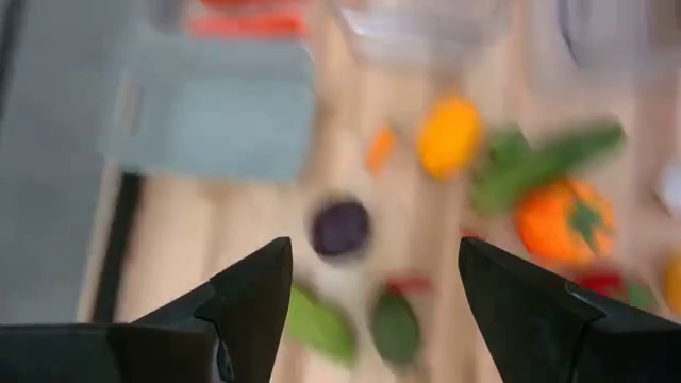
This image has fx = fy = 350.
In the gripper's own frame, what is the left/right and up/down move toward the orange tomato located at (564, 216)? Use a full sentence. The sideways and vertical offset from the gripper's axis to the orange tomato located at (564, 216) is 18.2 cm to the right and 6.4 cm down.
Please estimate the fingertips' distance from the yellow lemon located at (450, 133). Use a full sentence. From the fingertips, the distance to the yellow lemon located at (450, 133) comes to 24.8 cm.
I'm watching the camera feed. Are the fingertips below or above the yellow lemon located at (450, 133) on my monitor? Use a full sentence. In the image, the fingertips are below the yellow lemon located at (450, 133).
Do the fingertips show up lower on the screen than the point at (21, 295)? No.
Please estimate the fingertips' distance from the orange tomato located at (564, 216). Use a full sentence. From the fingertips, the distance to the orange tomato located at (564, 216) comes to 26.3 cm.
